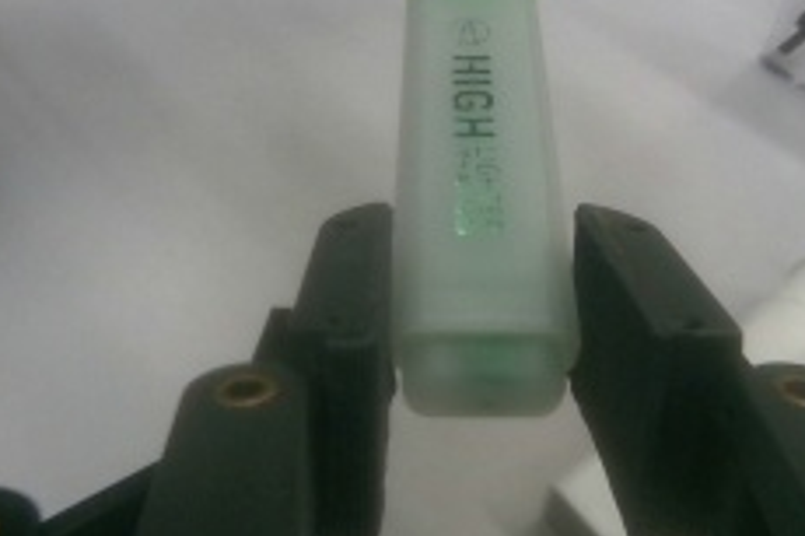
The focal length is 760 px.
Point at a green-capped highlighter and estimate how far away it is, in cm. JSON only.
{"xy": [484, 306], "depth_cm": 8.1}
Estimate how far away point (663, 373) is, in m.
0.070
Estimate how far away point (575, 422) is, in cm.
17.2
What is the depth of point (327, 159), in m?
0.222
